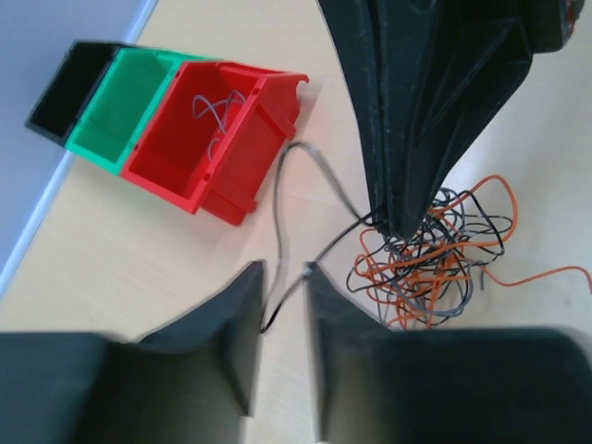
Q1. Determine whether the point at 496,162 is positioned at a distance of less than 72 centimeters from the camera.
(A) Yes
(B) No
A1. A

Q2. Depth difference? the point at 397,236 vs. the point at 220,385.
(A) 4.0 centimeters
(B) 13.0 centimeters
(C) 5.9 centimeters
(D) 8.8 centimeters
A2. C

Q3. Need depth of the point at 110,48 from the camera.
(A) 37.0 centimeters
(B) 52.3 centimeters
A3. B

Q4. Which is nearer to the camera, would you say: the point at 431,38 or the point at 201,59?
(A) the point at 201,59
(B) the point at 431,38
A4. B

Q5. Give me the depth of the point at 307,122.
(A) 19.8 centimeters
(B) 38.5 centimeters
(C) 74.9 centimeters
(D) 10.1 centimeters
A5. B

